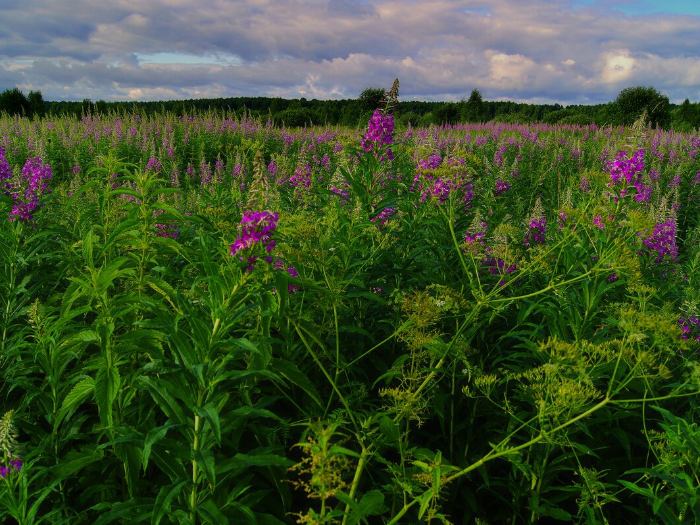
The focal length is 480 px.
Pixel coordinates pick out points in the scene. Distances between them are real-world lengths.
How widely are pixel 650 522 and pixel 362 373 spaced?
178cm

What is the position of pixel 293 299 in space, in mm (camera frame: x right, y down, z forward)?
(-308, 200, 2591)

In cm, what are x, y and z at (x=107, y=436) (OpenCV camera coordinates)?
(-120, 86, 236)

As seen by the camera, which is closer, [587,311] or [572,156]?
[587,311]

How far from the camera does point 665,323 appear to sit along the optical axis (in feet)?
7.19

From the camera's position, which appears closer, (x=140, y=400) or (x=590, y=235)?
(x=140, y=400)

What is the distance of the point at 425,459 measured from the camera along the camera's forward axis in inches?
90.8

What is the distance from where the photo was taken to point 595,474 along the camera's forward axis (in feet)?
8.05

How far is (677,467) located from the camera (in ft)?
8.76

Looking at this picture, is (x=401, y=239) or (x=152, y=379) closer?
(x=152, y=379)

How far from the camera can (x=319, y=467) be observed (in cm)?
173

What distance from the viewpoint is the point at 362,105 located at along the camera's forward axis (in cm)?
2016

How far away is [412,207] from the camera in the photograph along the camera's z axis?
4.19m

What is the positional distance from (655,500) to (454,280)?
173 cm

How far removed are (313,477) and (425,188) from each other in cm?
325

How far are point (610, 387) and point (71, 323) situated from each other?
2.56 metres

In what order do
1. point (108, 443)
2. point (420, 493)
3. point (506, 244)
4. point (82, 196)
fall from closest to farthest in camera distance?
point (108, 443), point (420, 493), point (506, 244), point (82, 196)

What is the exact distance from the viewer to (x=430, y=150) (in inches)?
164

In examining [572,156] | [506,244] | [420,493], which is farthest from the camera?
[572,156]

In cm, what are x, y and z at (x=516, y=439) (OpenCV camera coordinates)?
(102, 108, 297)

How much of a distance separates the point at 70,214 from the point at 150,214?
243cm

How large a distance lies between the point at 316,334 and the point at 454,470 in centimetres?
89

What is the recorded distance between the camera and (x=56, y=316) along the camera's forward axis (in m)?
2.76
